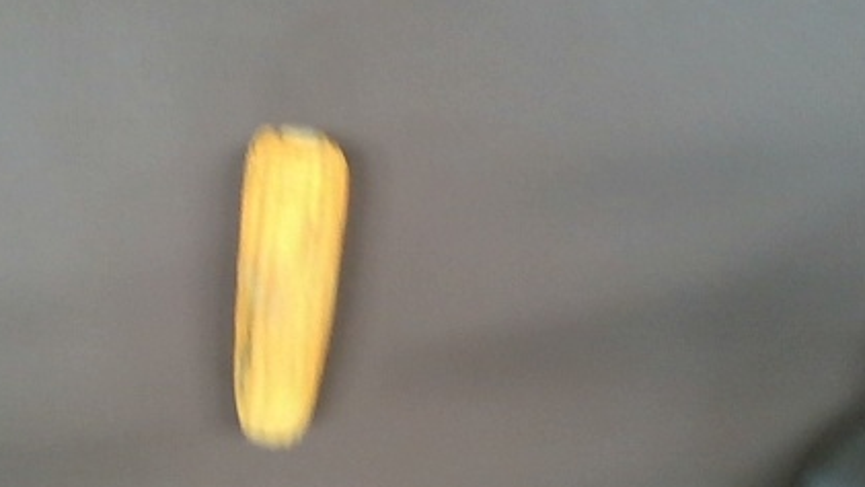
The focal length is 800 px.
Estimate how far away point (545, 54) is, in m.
0.40
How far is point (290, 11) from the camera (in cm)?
39.0
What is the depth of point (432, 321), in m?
0.43
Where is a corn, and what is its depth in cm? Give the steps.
Position in the image: (290, 284)
Endpoints: (278, 447), (300, 129)
Size in the image = √((300 − 278)² + (447 − 129)²) = 319 px
Actual size ≈ 16.1 cm
Depth = focal length × actual size / size in the image = 800 × 16.1 / 319 = 40.4 cm
